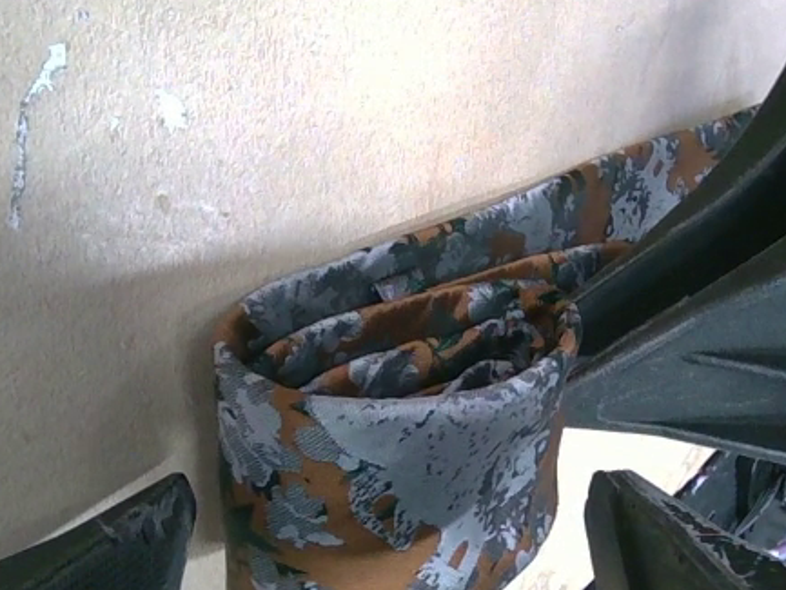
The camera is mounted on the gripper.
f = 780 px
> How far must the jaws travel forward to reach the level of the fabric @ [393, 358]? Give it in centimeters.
2 cm.
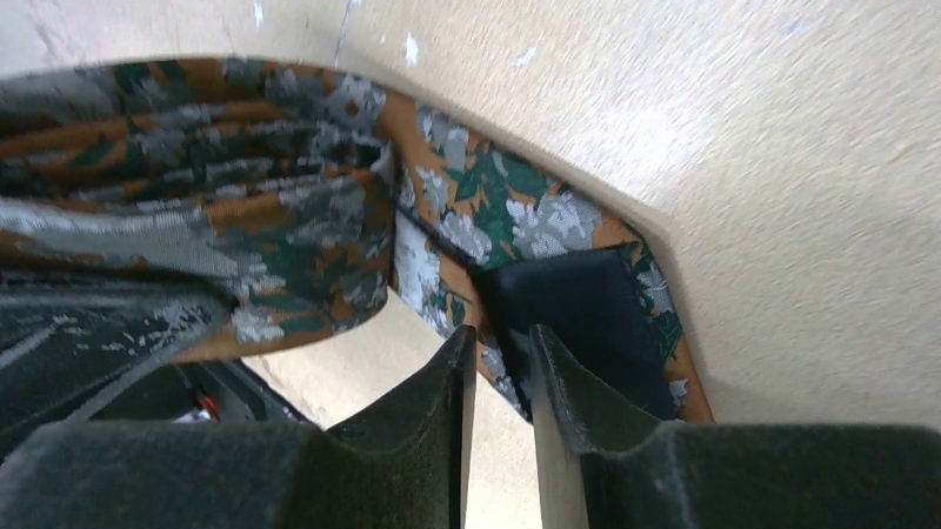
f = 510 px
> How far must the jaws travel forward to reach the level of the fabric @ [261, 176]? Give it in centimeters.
3 cm.
